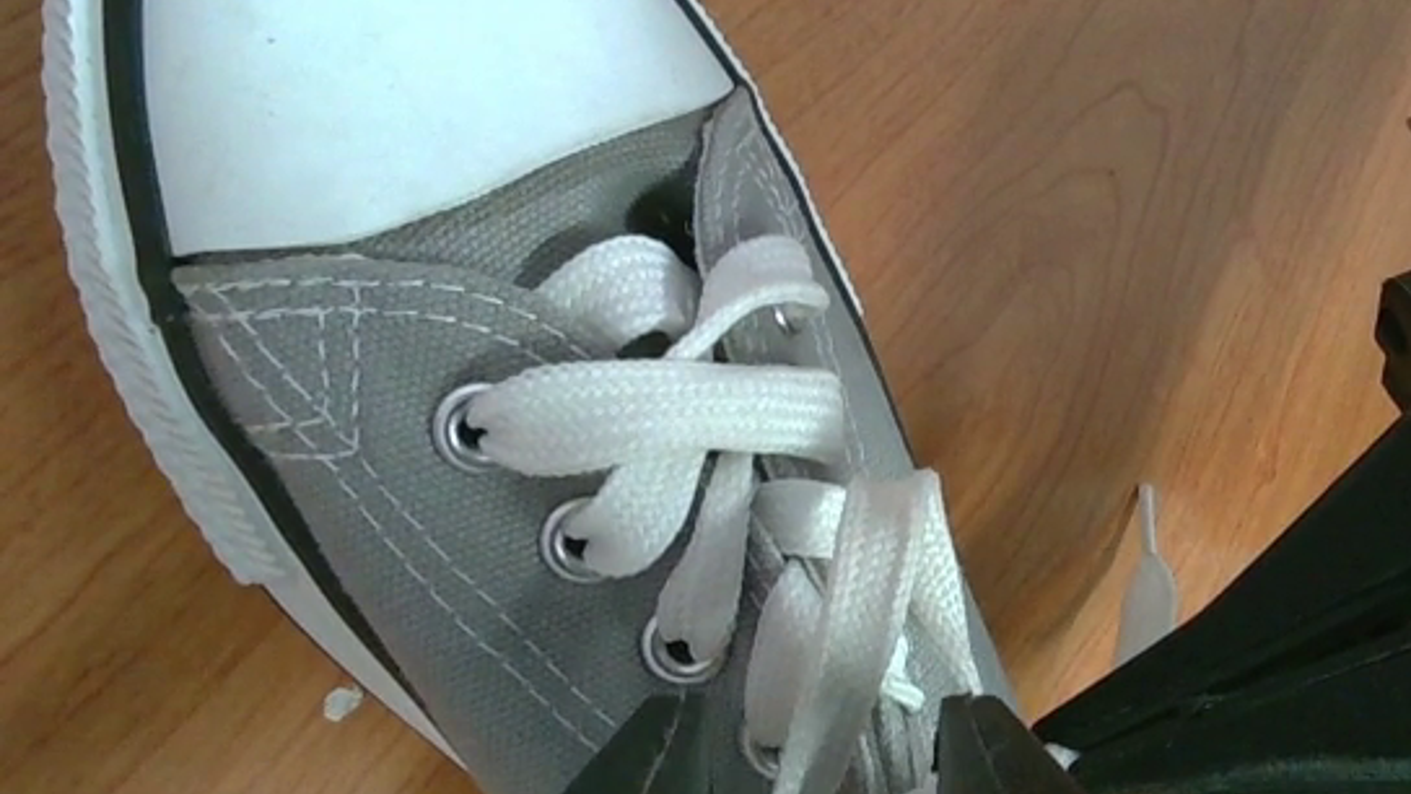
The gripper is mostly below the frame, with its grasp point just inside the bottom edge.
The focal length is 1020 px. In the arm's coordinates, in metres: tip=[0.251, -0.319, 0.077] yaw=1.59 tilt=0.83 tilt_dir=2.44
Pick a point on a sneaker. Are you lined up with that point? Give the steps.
Sneaker: at (470, 302)
Where the gripper would land if lowered vertically: (810, 752)
Offset right in the picture ≈ -0.029 m
Offset up in the picture ≈ 0.044 m
Picture right, in the arm's axes = (cos(yaw), sin(yaw)) = (cos(1.59), sin(1.59)) = (-0.019, 1.000)
Picture up, in the arm's axes = (-sin(yaw), cos(yaw)) = (-1.000, -0.019)
Move = offset right × picture right + offset up × picture up = -0.029 × (-0.019, 1.000) + 0.044 × (-1.000, -0.019) = (-0.043, -0.030) m
New position = tip + move = (0.251, -0.319) + (-0.043, -0.030) = (0.208, -0.349) m
Length of the move = √((-0.043)² + (-0.030)²) = 0.052 m
Lined up (within 0.02 m)? 0.052 ≥ 0.02, so no
